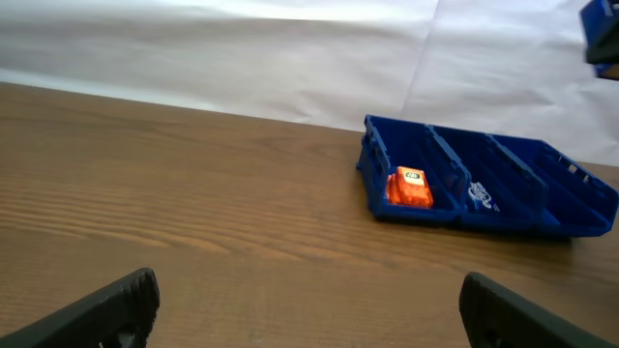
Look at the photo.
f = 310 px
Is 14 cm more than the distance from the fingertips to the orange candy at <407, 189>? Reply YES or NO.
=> NO
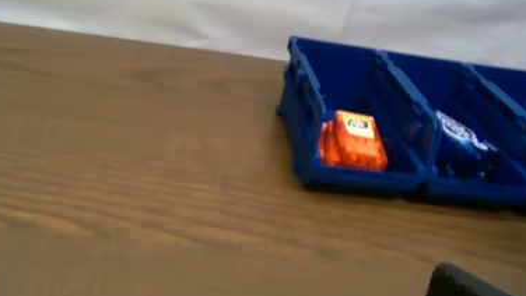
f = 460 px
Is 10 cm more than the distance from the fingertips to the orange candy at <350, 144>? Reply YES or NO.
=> NO
